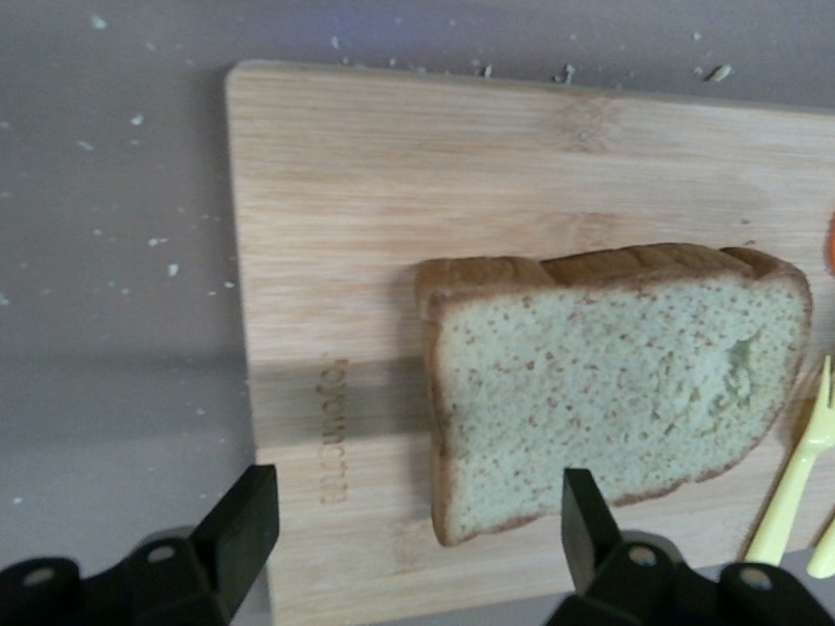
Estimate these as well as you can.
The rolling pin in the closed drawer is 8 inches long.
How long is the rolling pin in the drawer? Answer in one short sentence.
The rolling pin is 8 inches long.
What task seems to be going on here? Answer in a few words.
Preparing food
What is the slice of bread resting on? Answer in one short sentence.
The slice of bread is on a wooden cutting board.
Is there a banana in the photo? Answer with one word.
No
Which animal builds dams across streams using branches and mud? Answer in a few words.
The beaver
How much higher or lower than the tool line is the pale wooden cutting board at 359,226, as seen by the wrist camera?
7.7 cm up
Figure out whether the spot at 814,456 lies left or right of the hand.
right
